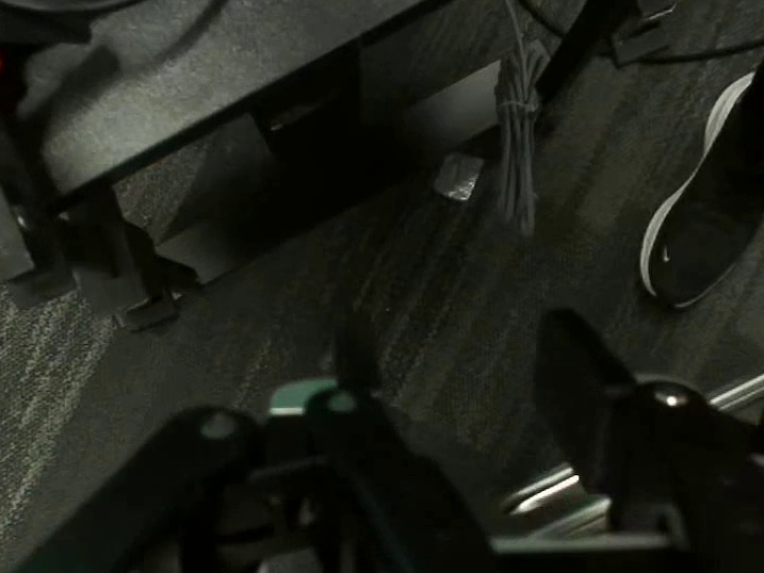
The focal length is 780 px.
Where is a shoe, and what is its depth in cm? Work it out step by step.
Position in the image: (705, 220)
Edges: (688, 179), (761, 218)
Apparent size = √((761 - 688)² + (218 - 179)²) = 83 px
Physical size ≈ 11.2 cm
Distance from the camera = focal length · physical size / apparent size = 780 · 11.2 / 83 = 105.3 cm
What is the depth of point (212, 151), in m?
1.122
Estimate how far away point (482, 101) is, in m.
1.079
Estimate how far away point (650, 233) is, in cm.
109.8
